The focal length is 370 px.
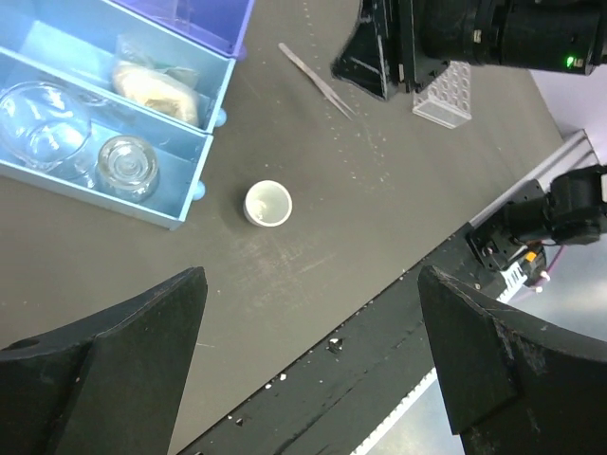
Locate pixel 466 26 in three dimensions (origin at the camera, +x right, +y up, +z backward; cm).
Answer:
(10.2, 13.1, -23.7)

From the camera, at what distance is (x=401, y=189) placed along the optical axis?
0.483 meters

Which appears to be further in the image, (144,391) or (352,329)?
(352,329)

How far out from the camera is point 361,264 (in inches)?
17.16

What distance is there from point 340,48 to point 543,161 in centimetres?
42.4

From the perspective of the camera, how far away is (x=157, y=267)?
338 millimetres

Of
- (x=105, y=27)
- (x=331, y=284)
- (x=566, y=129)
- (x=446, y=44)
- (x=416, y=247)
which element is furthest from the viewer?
(x=566, y=129)

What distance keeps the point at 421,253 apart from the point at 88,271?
37.4 centimetres

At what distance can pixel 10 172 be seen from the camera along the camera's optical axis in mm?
272

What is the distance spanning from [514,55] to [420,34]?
0.214 ft

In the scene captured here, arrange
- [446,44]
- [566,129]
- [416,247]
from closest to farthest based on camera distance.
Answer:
1. [446,44]
2. [416,247]
3. [566,129]

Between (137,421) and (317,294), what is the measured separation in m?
0.317

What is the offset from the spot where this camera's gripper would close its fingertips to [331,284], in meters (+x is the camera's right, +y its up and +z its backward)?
(0.025, -0.044, -0.265)

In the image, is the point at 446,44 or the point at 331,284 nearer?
the point at 446,44

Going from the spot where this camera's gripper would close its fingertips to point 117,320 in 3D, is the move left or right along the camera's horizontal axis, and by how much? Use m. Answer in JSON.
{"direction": "left", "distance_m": 0.047}

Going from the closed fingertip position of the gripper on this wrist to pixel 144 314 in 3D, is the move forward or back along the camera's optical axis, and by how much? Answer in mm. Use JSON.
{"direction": "back", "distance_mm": 53}

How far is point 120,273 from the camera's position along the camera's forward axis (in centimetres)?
32.3

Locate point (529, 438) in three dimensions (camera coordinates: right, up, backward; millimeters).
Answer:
(45, -42, -74)

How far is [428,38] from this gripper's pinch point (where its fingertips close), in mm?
206

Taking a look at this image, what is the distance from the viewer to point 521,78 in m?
0.652

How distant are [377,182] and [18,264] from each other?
1.222ft

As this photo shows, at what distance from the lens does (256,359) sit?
0.364 m

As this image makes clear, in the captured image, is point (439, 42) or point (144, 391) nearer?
point (144, 391)

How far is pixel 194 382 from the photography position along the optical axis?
1.101ft

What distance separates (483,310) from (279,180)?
0.328 m

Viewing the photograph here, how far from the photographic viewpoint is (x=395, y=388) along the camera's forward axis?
42.7 centimetres

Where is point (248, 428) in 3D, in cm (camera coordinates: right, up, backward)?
(-5.6, -19.0, -34.8)
